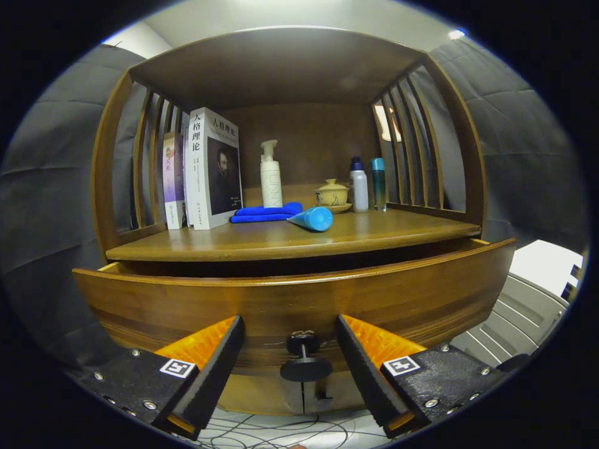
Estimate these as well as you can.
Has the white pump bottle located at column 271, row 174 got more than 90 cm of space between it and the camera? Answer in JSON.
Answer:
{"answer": false}
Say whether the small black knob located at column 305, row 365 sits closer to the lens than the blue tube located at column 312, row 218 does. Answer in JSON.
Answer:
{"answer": true}
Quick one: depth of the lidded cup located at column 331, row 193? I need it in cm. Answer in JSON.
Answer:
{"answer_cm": 41.5}
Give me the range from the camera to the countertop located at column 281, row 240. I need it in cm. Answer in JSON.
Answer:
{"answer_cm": 23.2}
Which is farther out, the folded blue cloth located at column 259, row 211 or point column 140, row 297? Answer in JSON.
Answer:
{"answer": "folded blue cloth located at column 259, row 211"}
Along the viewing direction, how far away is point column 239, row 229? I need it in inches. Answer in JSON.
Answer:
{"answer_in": 12.5}
